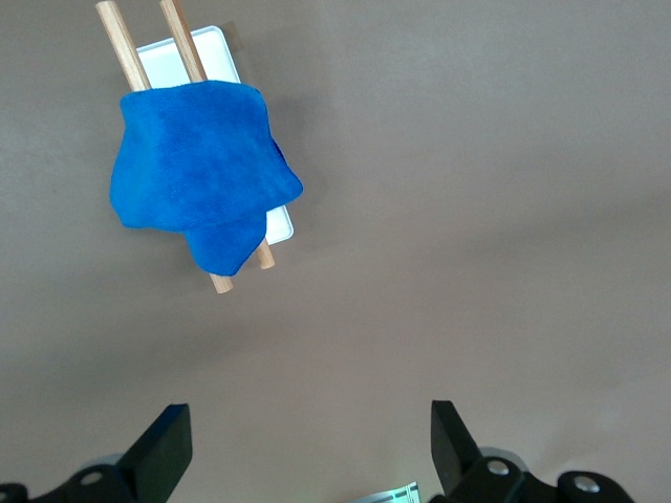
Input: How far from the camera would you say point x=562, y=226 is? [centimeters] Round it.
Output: 54 cm
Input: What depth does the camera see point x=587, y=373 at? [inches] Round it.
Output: 24 in
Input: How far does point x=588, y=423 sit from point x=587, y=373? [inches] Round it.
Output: 4 in
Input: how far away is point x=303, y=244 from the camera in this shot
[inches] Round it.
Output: 20 in
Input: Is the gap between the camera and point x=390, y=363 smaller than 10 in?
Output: no
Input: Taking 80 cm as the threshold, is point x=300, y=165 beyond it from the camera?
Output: no
